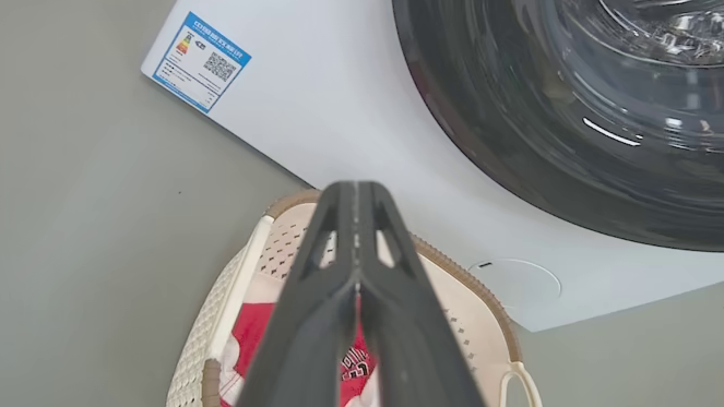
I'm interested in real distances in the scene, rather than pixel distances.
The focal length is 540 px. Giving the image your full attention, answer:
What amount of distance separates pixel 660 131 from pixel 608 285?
0.230m

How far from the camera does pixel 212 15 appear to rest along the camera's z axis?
1.701 feet

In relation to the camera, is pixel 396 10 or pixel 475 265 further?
pixel 475 265

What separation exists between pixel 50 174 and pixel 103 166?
5.2cm

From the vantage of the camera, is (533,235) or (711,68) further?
(533,235)

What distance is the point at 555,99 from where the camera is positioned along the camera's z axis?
445mm

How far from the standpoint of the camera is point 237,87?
0.580 metres

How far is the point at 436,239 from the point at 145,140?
1.173ft

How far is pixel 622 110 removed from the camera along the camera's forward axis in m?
0.456

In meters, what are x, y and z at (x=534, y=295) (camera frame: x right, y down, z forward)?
(0.221, 0.116, 0.693)

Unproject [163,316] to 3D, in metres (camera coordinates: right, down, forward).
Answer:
(-0.190, 0.108, 0.521)

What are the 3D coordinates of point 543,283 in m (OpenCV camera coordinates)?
(0.223, 0.097, 0.664)

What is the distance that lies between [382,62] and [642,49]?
22.3cm

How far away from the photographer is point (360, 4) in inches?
17.77

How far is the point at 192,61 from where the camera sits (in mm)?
573

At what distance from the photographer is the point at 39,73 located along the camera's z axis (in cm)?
53.8

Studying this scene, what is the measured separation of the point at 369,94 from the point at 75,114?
30.5 centimetres

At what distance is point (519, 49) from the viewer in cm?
42.2

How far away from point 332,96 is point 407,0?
6.22 inches

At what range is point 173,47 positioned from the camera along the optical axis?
56.9 centimetres
